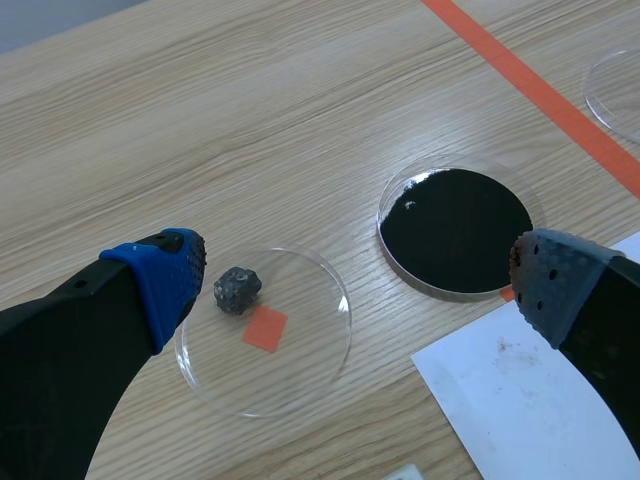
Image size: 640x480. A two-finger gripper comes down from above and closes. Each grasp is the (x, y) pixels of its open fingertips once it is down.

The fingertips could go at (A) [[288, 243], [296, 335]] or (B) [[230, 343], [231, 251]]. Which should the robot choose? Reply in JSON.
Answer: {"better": "B", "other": "misses"}

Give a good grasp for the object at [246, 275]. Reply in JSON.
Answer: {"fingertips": [[212, 273], [268, 315]]}

